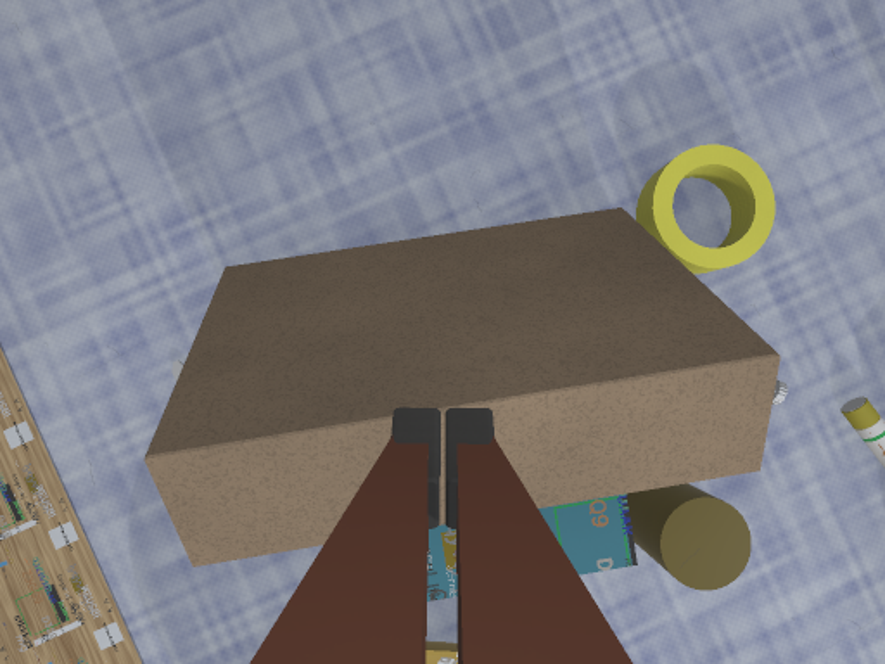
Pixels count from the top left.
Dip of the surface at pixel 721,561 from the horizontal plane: 0°
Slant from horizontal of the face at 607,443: 32°
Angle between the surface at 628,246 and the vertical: 32°
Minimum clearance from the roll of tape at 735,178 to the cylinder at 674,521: 3.1 in
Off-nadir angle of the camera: 3°
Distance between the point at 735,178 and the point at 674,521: 5.3 in
